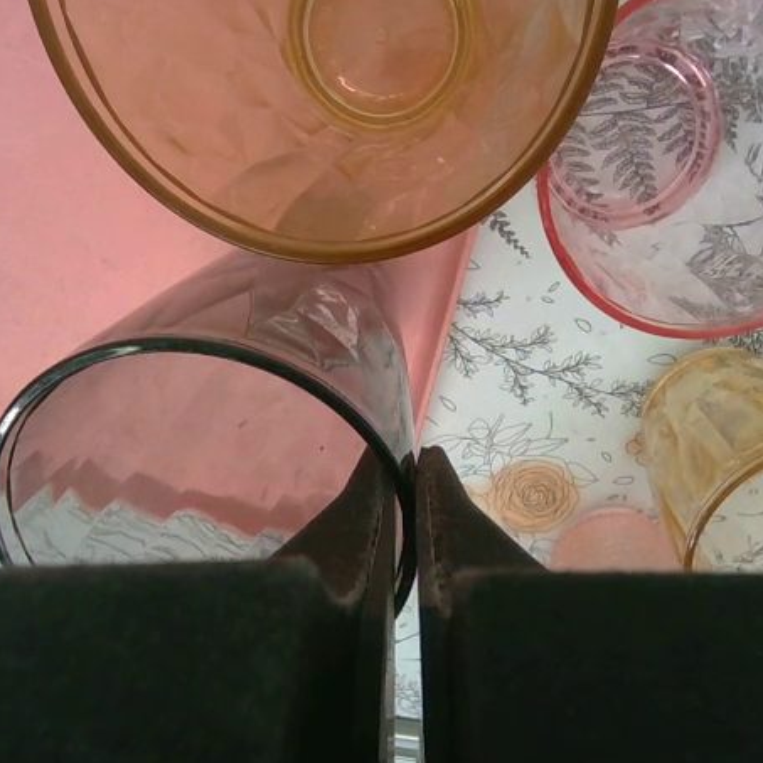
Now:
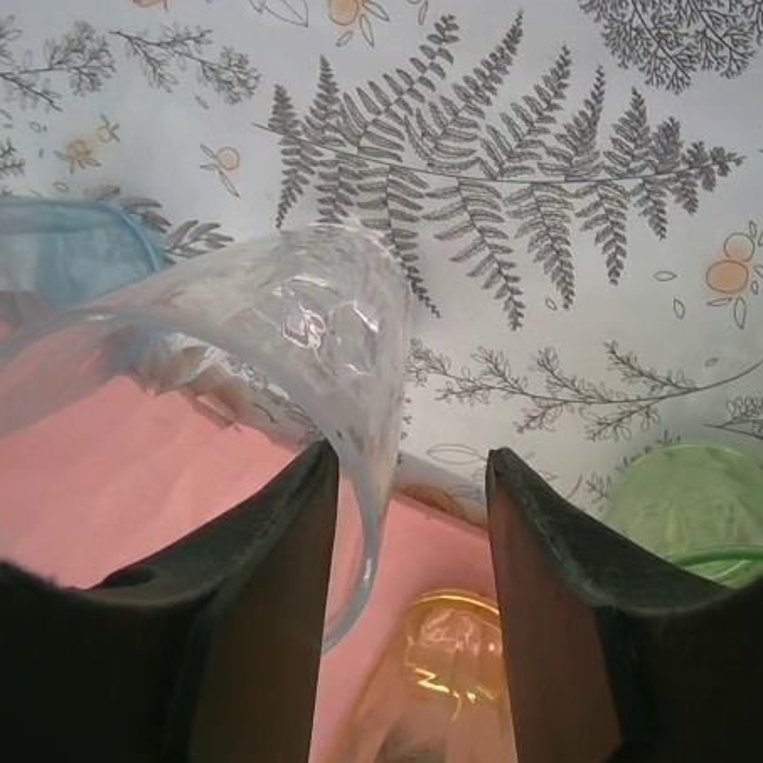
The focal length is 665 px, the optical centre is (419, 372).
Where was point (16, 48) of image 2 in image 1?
out of view
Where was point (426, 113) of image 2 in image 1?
out of view
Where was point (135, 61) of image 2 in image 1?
out of view
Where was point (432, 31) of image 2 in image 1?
out of view
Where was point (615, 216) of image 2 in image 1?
out of view
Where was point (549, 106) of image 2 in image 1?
out of view
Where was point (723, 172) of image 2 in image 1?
out of view
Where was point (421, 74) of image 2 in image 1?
out of view
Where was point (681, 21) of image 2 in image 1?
out of view
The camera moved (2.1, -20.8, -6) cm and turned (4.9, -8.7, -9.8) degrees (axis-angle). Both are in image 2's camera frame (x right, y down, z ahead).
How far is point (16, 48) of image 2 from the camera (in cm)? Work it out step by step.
In image 1: out of view, so can't triangulate
Estimated depth ≈ 25.0 cm
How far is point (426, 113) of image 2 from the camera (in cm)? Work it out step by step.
In image 1: out of view, so can't triangulate
Estimated depth ≈ 22.4 cm
